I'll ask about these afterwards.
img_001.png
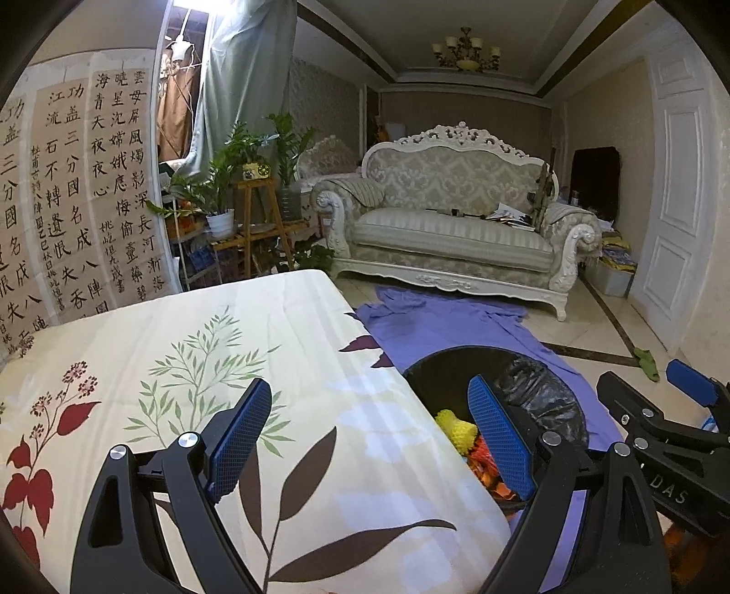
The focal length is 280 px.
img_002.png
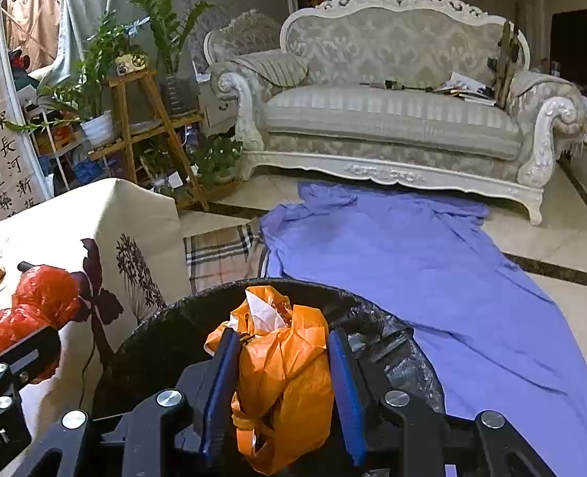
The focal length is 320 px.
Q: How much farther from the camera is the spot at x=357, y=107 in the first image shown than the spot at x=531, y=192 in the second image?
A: 2.85 m.
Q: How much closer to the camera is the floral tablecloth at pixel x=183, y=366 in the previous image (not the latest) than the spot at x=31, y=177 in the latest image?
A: 0.70 m.
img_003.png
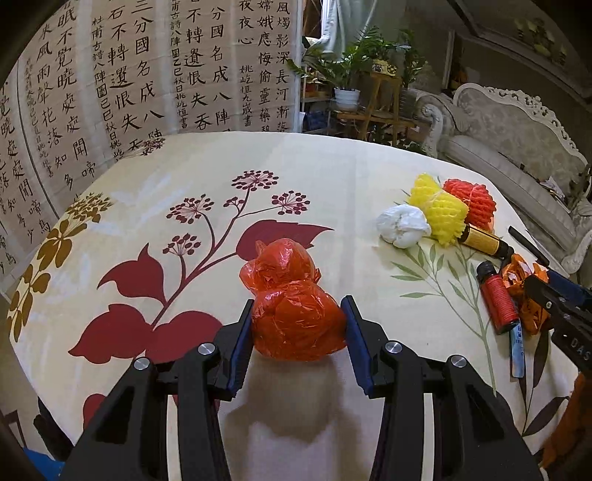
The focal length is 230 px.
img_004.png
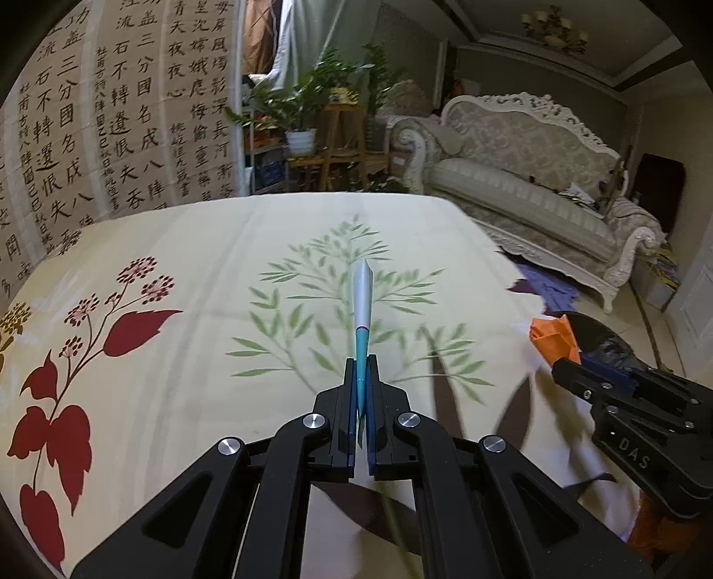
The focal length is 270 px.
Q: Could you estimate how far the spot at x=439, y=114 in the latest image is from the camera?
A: 3.28 m.
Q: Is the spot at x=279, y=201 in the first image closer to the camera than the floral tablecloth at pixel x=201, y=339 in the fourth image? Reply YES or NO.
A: NO.
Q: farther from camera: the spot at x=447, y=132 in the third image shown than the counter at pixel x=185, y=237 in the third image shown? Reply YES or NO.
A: YES.
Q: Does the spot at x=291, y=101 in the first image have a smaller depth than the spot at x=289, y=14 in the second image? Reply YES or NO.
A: YES.
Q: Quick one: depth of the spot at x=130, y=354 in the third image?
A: 0.12 m.
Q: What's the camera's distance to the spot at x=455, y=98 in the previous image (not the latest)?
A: 1.51 m.
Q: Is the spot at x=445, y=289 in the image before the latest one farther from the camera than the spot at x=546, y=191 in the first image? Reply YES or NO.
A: NO.
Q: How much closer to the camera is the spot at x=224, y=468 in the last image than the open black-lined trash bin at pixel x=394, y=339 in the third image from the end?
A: 0.19 m.
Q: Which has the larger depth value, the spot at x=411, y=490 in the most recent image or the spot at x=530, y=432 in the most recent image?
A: The spot at x=530, y=432 in the most recent image.
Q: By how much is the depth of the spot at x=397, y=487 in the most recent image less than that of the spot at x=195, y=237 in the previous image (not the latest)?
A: 0.08 m.
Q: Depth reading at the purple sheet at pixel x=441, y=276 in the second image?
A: 1.06 m.
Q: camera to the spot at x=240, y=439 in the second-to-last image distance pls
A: 0.09 m.
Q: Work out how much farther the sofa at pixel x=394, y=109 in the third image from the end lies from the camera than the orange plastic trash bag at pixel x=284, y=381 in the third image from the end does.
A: 1.21 m.
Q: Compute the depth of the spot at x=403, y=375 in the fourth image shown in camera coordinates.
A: 0.18 m.
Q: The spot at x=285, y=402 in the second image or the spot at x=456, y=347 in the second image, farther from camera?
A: The spot at x=456, y=347 in the second image.
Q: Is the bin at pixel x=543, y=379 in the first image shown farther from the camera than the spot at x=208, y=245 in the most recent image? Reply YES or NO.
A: YES.
